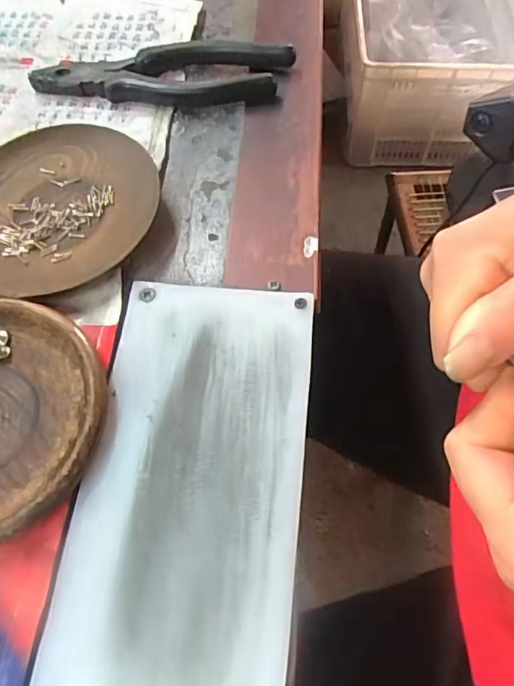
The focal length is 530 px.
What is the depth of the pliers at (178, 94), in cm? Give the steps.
Edge pixels: (31, 72), (289, 70)
Real span across the line of sight: about 17.1 cm
Span in pixels = sqrt((289 - 31)^2 + (72 - 70)^2) = 258 px
Depth = focal length * real span / span in pixels = 530 * 17.1 / 258 = 35.1 cm
